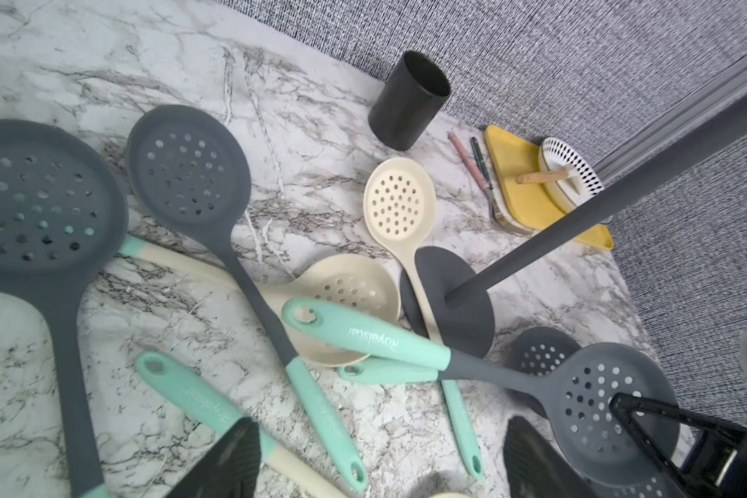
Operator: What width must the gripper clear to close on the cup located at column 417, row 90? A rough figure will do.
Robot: around 3 inches
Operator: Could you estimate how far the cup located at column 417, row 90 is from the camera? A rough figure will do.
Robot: around 16 inches
